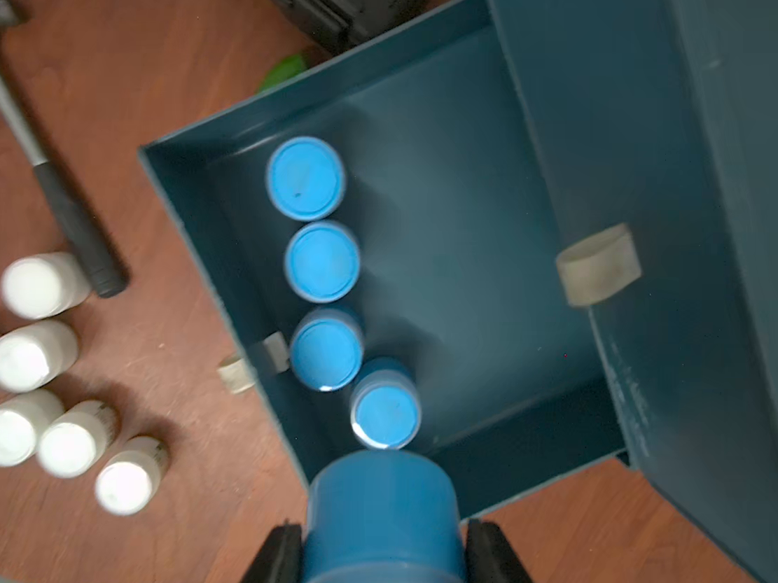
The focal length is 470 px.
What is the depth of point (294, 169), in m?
0.200
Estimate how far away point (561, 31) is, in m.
0.135
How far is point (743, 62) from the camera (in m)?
0.099
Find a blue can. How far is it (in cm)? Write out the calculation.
Position in the image: (305, 169)
Edge pixels: (266, 178), (346, 178)
Apparent span = 346 - 266 = 80 px
True span ≈ 3.4 cm
Distance = focal length · true span / apparent span = 470 · 3.4 / 80 = 20.0 cm
